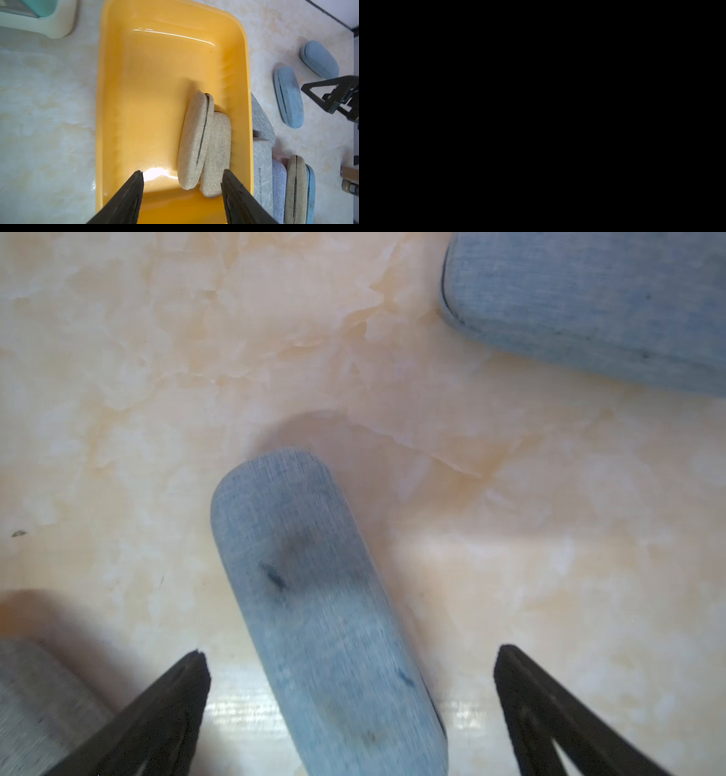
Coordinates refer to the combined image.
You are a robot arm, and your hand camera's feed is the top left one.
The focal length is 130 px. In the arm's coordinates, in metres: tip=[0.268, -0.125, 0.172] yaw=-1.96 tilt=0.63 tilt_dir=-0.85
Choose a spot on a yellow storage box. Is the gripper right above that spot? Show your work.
Yellow storage box: at (155, 77)
Spot straight below the gripper: (155, 144)
Error right in the picture ≈ -0.001 m
Error up in the picture ≈ 0.119 m
Picture right, in the arm's axes = (cos(yaw), sin(yaw)) = (cos(-1.96), sin(-1.96)) = (-0.379, -0.925)
Picture up, in the arm's axes = (-sin(yaw), cos(yaw)) = (0.925, -0.379)
Move = error right · picture right + error up · picture up = -0.001 · (-0.379, -0.925) + 0.119 · (0.925, -0.379) = (0.110, -0.044) m
Goal = tip + move = (0.268, -0.125) + (0.110, -0.044) = (0.378, -0.169) m
Distance to move = √(0.110² + (-0.044)²) = 0.118 m
Lined up (within 0.02 m)? 0.118 ≥ 0.02, so no
